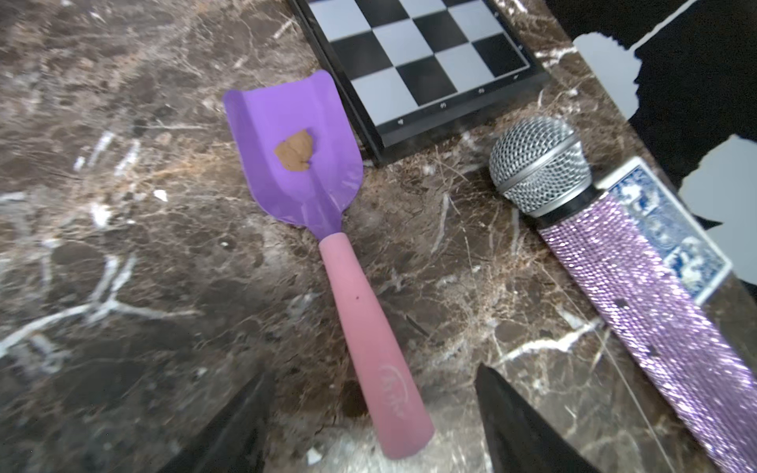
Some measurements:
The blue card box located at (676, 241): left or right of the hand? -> right
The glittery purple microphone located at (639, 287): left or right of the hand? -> right
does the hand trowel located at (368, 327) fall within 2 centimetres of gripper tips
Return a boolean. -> false
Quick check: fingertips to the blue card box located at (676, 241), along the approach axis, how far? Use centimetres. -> 9.3 centimetres
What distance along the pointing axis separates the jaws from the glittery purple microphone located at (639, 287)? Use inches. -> 2.0 inches
